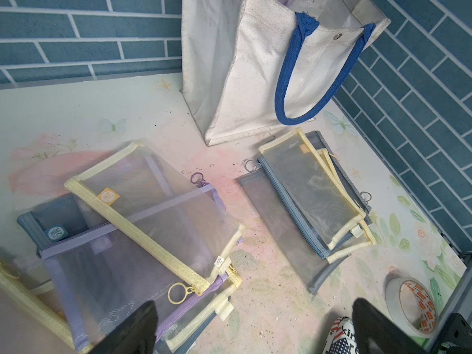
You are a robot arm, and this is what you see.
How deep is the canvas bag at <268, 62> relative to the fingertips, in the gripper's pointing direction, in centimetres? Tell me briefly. 28.1 cm more.
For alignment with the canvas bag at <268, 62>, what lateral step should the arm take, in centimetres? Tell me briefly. Maybe 2.0 cm right.
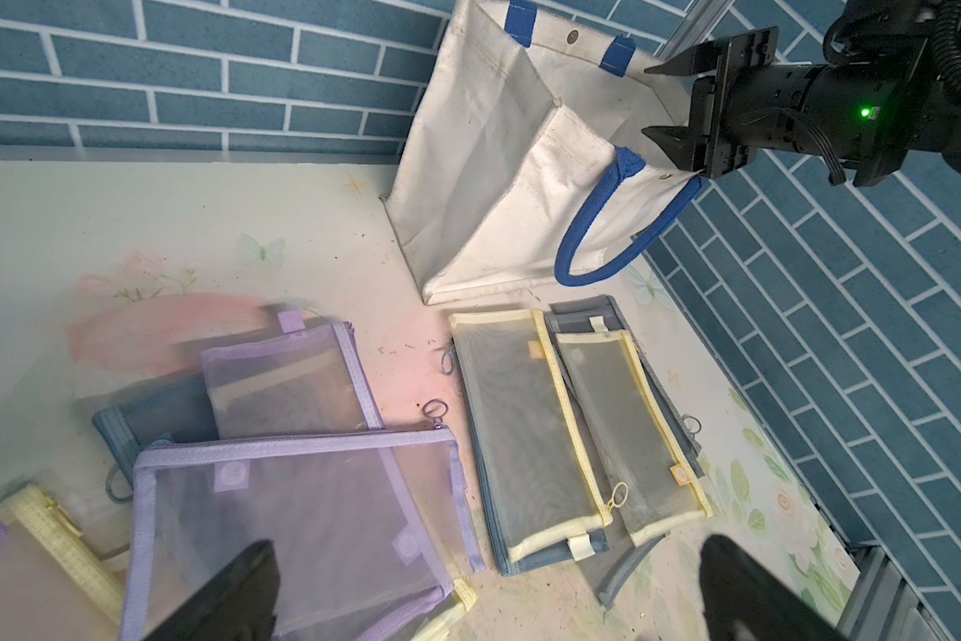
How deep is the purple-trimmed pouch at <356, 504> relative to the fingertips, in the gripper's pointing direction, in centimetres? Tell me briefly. 16.5 cm more.
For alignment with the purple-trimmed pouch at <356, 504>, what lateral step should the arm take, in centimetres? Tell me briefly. Maybe 10.2 cm left.
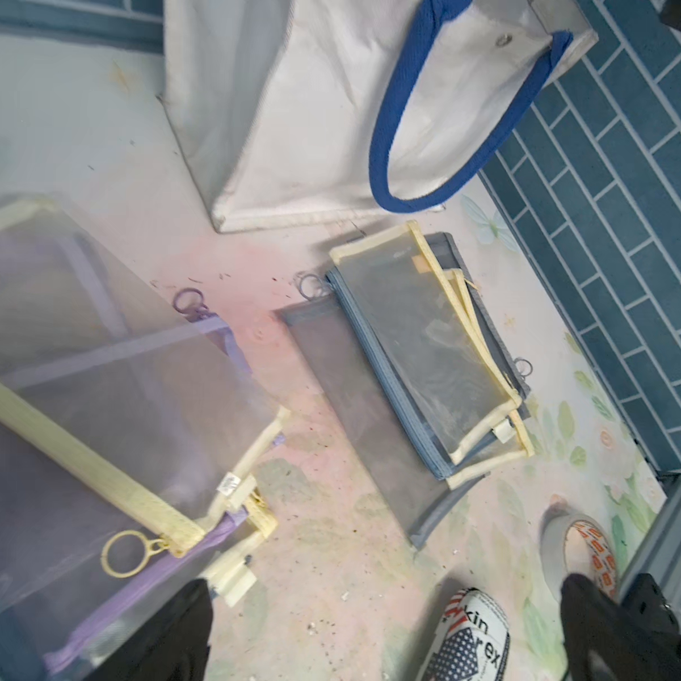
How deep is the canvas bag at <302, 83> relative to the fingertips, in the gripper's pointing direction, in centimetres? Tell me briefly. 25.9 cm more.
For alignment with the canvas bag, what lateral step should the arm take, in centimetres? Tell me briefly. Maybe 5.9 cm left.
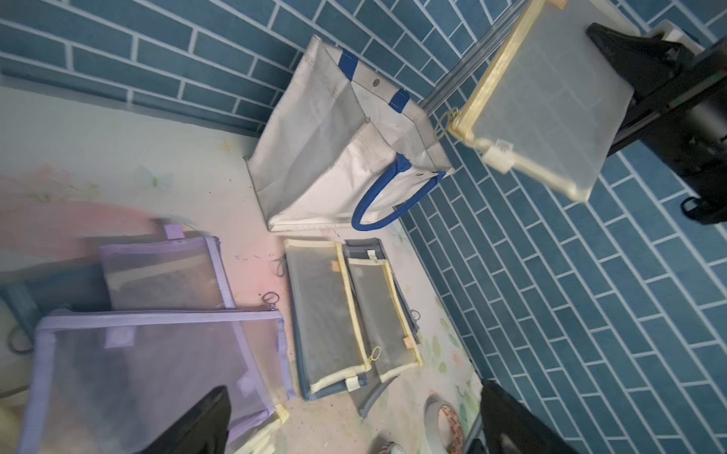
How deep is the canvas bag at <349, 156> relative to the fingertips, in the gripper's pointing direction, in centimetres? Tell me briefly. 31.3 cm more.
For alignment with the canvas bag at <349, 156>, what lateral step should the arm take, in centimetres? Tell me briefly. Maybe 0.8 cm left.
